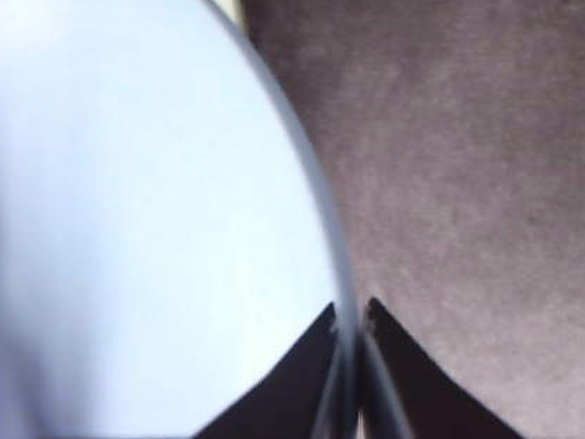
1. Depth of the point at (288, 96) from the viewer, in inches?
11.9
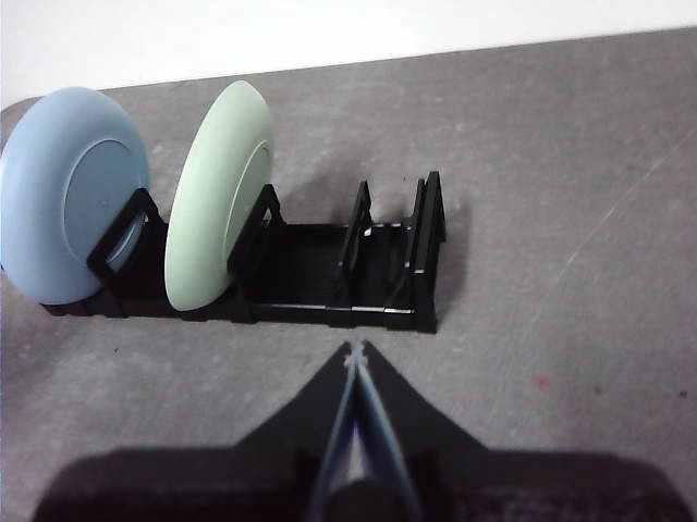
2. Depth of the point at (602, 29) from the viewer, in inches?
25.8
